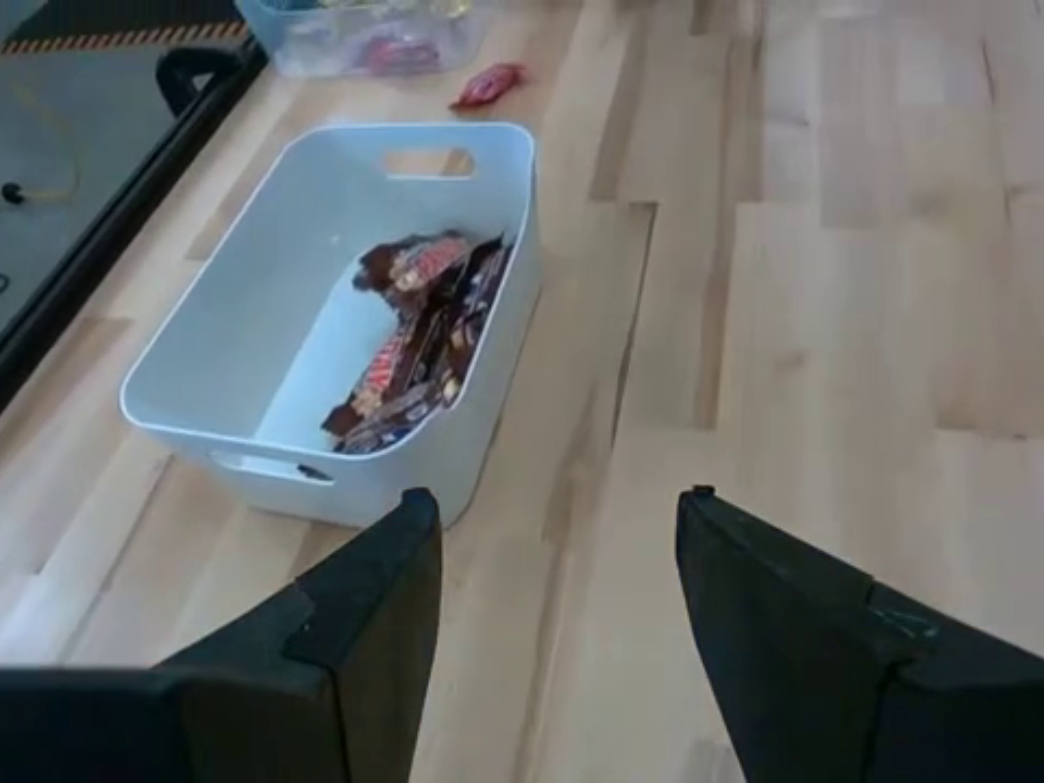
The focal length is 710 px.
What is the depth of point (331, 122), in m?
0.53
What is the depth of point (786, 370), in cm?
32.4
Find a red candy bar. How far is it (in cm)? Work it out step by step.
Pixel: (488, 85)
Edges: (451, 108), (522, 65)
Size in the image = sqrt((522 - 451)^2 + (108 - 65)^2) = 83 px
Real size: about 6.1 cm
Depth = focal length * real size / size in the image = 710 * 6.1 / 83 = 52.2 cm
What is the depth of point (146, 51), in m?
2.72
